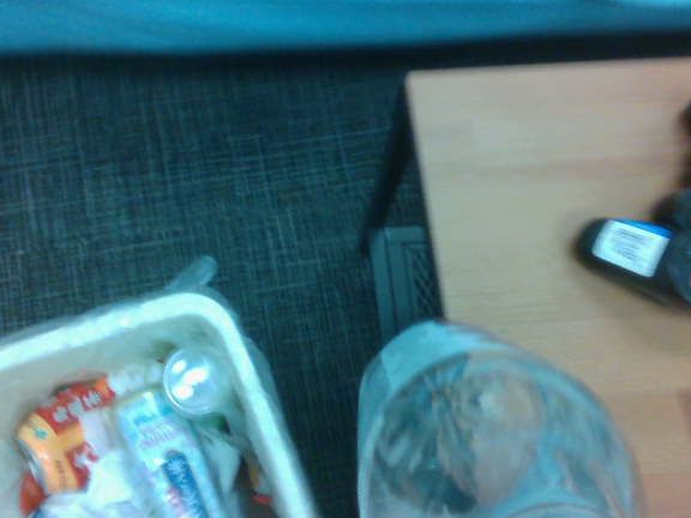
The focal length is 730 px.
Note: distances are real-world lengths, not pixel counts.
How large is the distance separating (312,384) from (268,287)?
14.1 cm

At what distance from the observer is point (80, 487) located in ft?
1.878

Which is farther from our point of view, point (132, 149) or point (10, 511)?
point (132, 149)

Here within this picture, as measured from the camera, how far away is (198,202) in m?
0.985

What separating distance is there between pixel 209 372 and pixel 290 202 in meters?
0.499

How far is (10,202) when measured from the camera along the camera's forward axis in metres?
0.962

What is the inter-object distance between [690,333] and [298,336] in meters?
0.574

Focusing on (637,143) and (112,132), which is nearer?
(637,143)

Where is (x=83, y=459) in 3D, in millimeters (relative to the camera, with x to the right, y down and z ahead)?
(-205, 157, 575)

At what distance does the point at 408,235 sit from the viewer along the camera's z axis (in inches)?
34.36

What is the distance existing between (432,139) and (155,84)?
65.0 cm

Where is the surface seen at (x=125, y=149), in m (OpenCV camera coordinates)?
(-0.301, -0.150, 0.992)

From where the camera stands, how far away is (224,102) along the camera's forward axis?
3.349 ft

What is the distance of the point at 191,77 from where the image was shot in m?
1.025

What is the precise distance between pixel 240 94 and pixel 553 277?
679 mm

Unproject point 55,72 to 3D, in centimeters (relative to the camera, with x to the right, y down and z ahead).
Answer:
(-40.2, -26.0, 100.9)

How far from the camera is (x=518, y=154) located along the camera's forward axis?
48.0cm

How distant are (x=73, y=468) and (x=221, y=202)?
0.483 meters

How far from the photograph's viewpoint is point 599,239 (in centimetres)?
45.8

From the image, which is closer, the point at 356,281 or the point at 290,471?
the point at 290,471

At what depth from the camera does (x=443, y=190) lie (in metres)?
0.471
